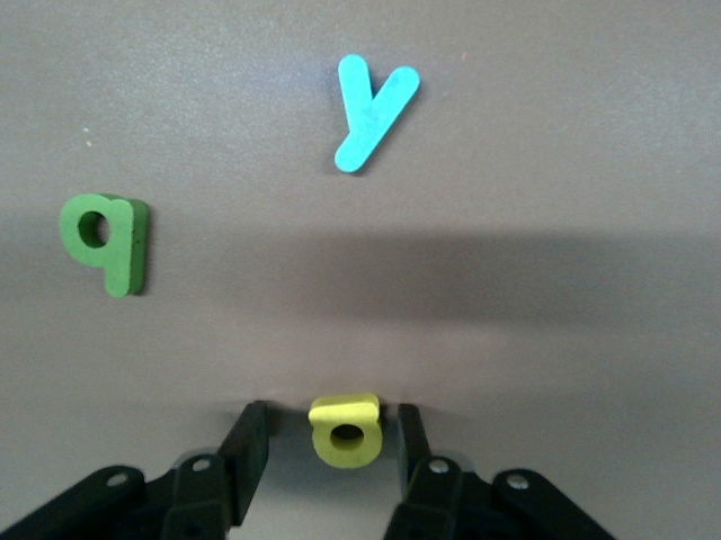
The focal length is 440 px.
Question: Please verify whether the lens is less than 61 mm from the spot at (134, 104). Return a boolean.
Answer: false

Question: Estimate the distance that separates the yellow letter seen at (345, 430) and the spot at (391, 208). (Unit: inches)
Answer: That's roughly 3.2 in.

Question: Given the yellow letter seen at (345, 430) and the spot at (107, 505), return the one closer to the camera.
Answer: I'd say the spot at (107, 505).

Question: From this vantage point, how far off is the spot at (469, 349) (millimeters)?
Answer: I'd estimate 148 mm.

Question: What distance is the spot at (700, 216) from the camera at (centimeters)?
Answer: Looks like 13.7 cm.

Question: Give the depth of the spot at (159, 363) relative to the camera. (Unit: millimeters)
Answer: I'd estimate 154 mm.

